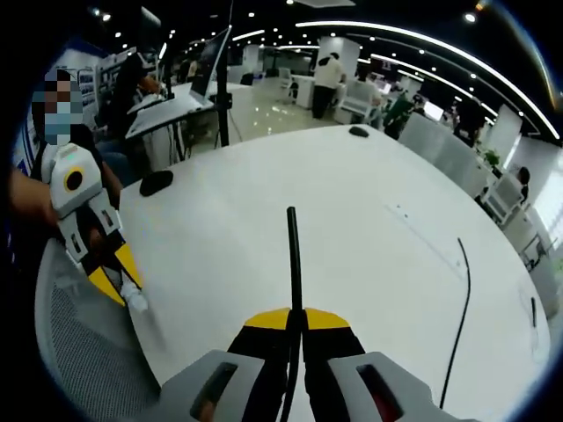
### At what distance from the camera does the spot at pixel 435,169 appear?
approx. 70.2 cm

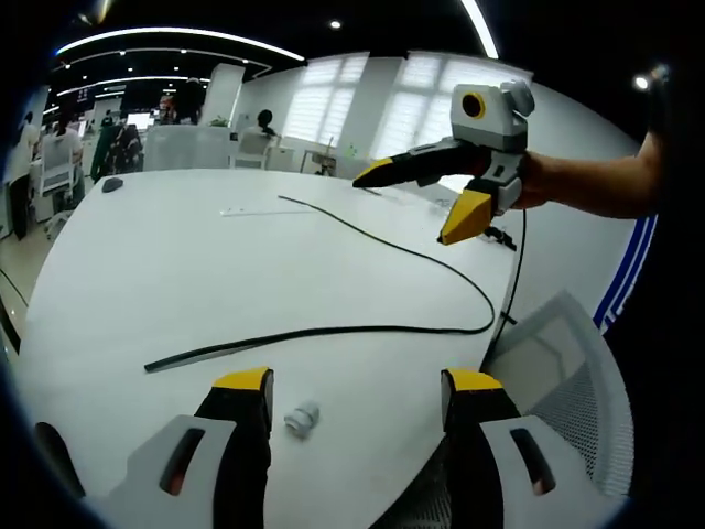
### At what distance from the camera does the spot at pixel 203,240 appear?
approx. 36.0 cm

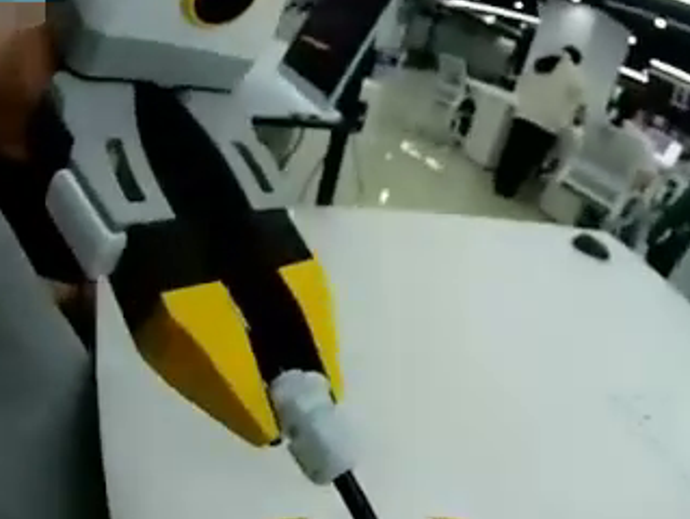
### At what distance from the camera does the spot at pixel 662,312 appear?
approx. 79.3 cm

